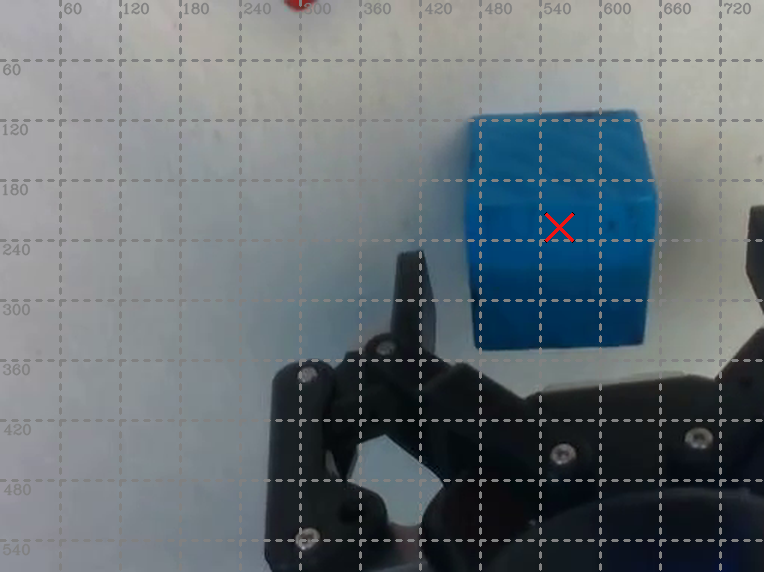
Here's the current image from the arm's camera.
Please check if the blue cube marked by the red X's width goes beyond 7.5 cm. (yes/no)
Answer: no
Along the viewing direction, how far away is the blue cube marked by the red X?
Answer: about 23.5 cm
